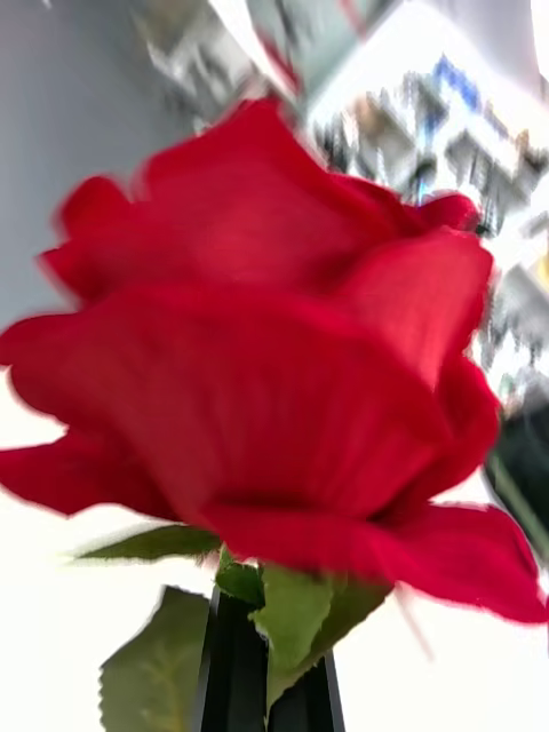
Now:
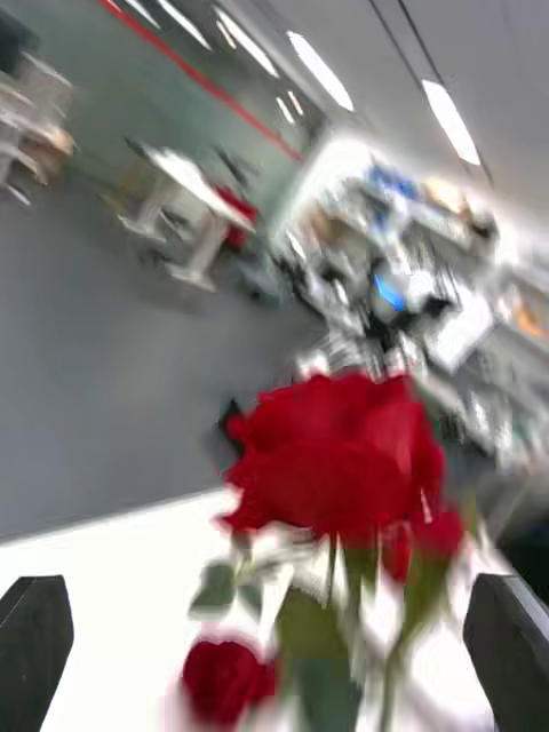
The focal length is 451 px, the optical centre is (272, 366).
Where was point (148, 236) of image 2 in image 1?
[177, 78]
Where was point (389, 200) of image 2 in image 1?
[446, 104]
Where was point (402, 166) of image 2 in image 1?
[472, 65]
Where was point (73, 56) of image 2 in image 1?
out of view
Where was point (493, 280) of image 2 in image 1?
[525, 221]
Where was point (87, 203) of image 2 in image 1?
[114, 18]
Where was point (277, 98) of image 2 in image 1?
out of view
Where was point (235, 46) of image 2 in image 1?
out of view
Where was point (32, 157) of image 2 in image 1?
out of view
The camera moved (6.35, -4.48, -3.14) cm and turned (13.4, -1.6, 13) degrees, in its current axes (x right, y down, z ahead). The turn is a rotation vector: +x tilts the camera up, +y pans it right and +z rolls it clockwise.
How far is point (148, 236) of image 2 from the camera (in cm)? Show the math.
Same point in image 1: (177, 78)
Lens distortion: small
With the camera's turn undone = (177, 78) rotated by (-13.4, 1.6, -13) degrees = (155, 233)
Parallax in x = 155 − 148 = 7 px, too small to triangulate
Depth ≈ 460.0 cm
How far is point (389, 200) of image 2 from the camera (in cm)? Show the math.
Same point in image 1: (446, 104)
Lens distortion: small
With the camera's turn undone = (446, 104) rotated by (-13.4, 1.6, -13) degrees = (395, 199)
Parallax in x = 395 − 389 = 6 px, too small to triangulate
Depth ≈ 545.2 cm
